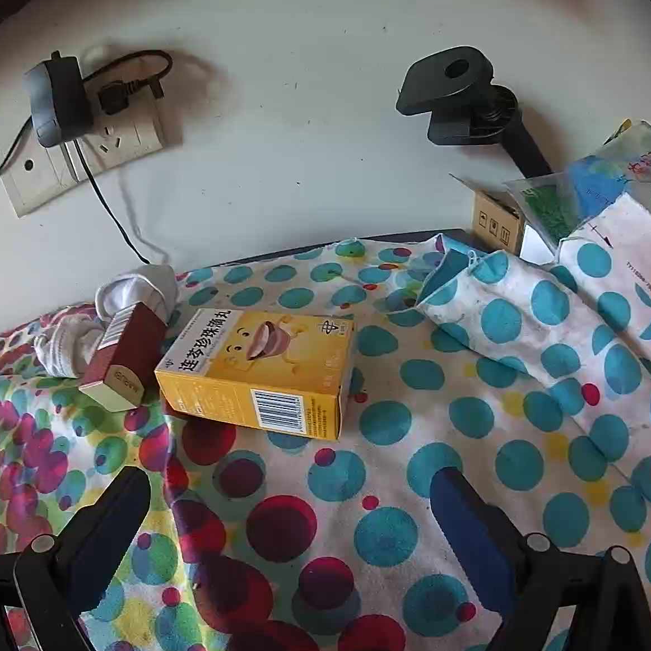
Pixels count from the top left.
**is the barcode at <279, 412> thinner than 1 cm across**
No.

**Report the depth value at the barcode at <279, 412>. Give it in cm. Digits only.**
14.6

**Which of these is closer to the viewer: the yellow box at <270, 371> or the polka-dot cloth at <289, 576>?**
polka-dot cloth

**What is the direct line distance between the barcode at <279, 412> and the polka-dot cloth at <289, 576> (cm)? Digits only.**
6.8

